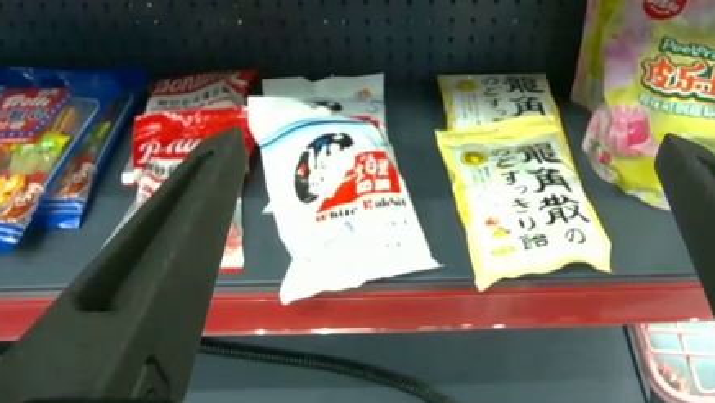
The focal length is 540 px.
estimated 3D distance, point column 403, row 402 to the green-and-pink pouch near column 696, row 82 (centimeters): 53.2
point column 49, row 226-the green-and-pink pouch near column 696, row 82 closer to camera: green-and-pink pouch near column 696, row 82
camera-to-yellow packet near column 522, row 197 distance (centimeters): 47.1
